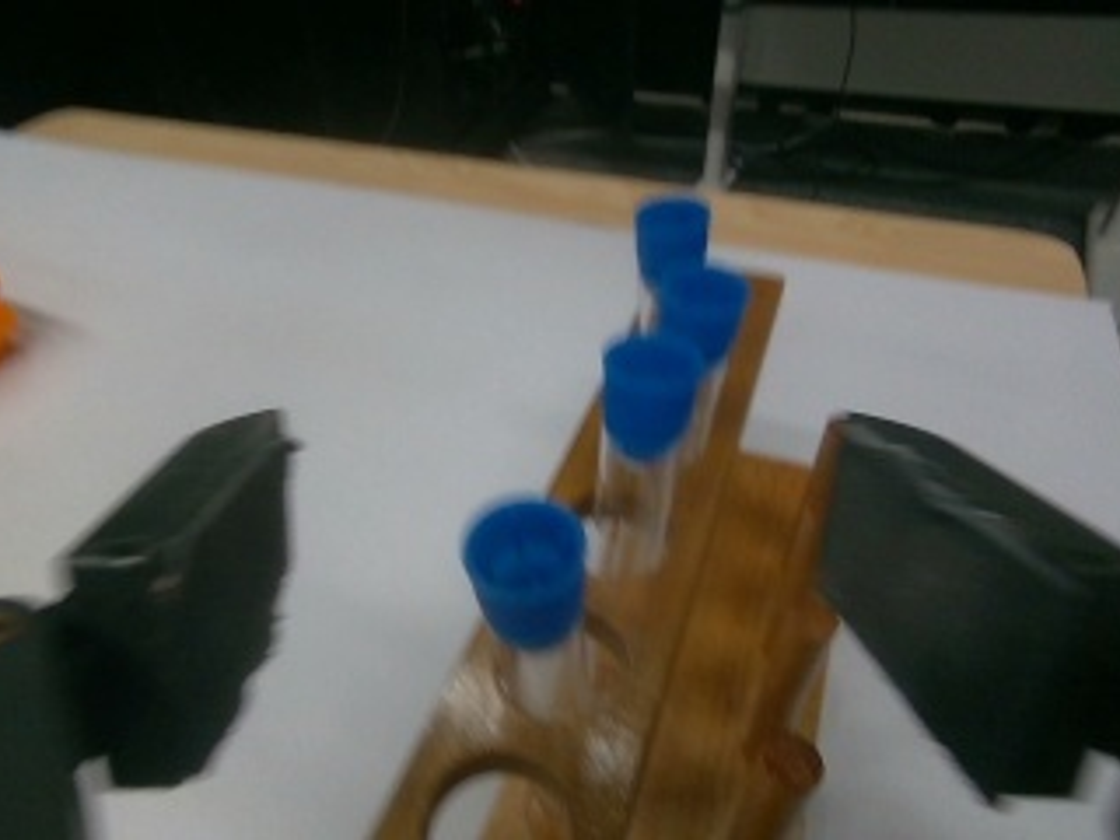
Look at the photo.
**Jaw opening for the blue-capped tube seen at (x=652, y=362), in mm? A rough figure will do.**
13 mm.

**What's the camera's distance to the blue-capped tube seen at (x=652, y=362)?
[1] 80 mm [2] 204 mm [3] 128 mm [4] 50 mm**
[3]

